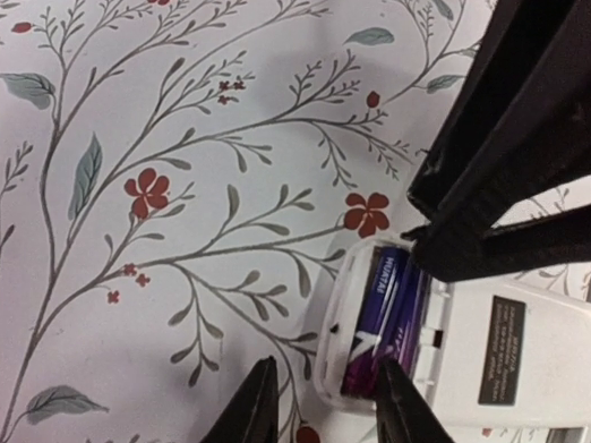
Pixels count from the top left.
(1) how should u move the fingers to reach the floral cloth @ <212, 95> (side, height, depth)
Use centimetres.
Solution: Left: 4.1 cm, up: 5.7 cm and forward: 6.9 cm.
